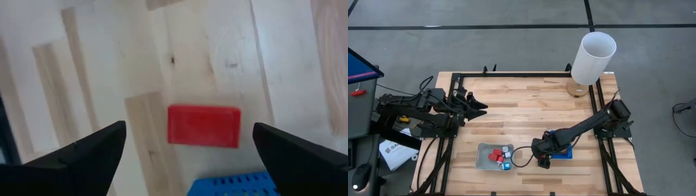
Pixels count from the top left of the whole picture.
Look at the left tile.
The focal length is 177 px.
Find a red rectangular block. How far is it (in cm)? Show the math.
Position in the image: (204, 125)
Opposite edges: (167, 124), (240, 127)
Span in pixels = sqrt((240 - 167)**2 + (127 - 124)**2) = 73 px
Real span ~ 6.3 cm
Depth = focal length * real span / span in pixels = 177 * 6.3 / 73 = 15.3 cm
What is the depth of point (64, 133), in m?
0.193
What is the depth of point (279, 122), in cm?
16.0
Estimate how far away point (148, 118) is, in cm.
17.7
